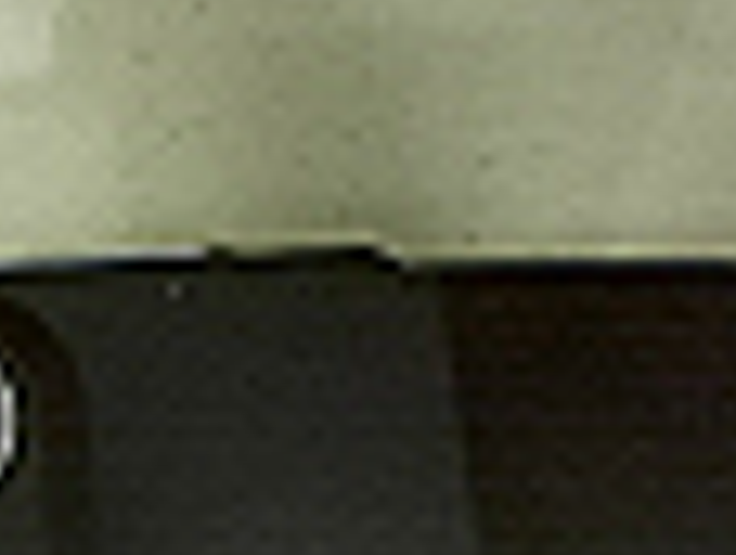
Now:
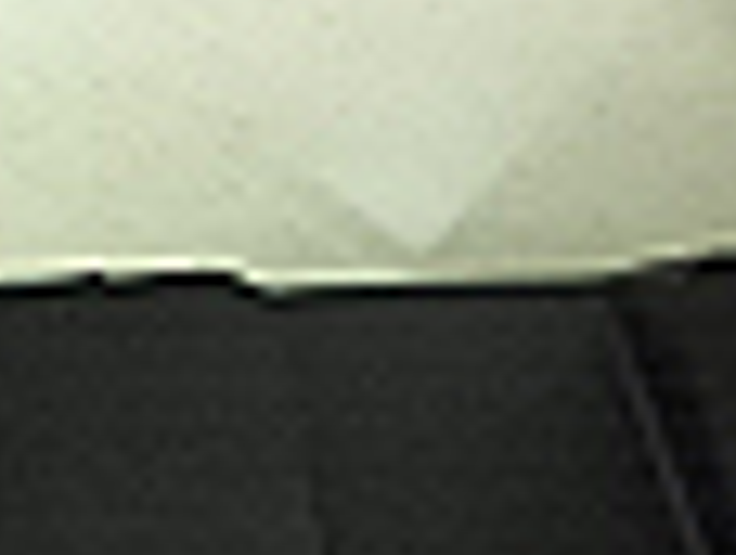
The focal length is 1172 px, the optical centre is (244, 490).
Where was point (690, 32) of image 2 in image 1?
out of view
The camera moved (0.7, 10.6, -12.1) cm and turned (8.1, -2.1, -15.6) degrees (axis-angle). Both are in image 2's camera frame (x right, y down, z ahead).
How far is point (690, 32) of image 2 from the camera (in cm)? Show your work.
Match in image 1: out of view, so can't triangulate
Depth ~ 91.9 cm
